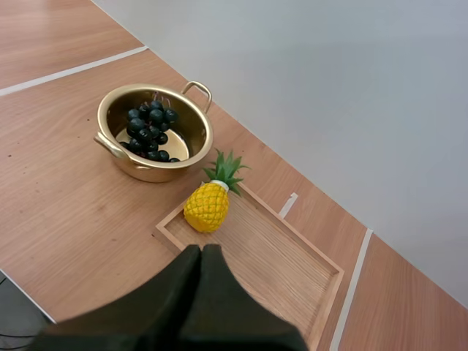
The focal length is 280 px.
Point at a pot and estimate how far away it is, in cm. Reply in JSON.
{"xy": [154, 170], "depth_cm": 39.2}
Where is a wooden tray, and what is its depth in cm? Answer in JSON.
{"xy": [285, 271], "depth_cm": 42.7}
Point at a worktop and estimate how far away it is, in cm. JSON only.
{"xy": [66, 198], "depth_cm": 37.1}
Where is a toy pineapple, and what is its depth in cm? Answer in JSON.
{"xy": [206, 207], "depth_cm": 37.0}
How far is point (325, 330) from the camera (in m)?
0.404
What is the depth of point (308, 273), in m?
0.442
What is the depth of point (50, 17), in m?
0.555
